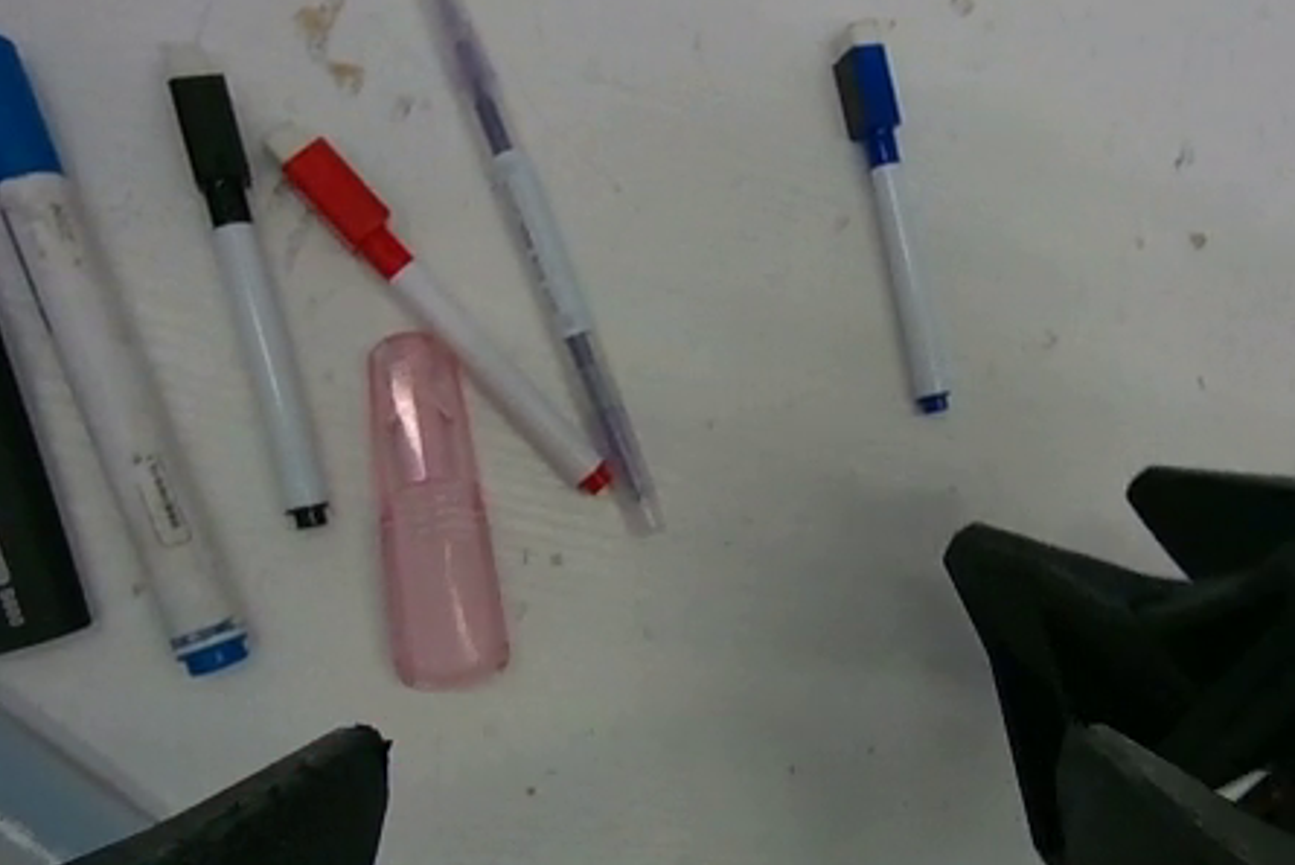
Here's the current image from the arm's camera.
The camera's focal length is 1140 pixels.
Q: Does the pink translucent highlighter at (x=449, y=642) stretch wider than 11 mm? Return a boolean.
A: true
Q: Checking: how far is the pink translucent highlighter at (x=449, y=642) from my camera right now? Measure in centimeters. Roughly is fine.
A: 27 cm.
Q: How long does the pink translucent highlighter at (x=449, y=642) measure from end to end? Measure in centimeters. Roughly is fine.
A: I'd put the pink translucent highlighter at (x=449, y=642) at 8 cm.
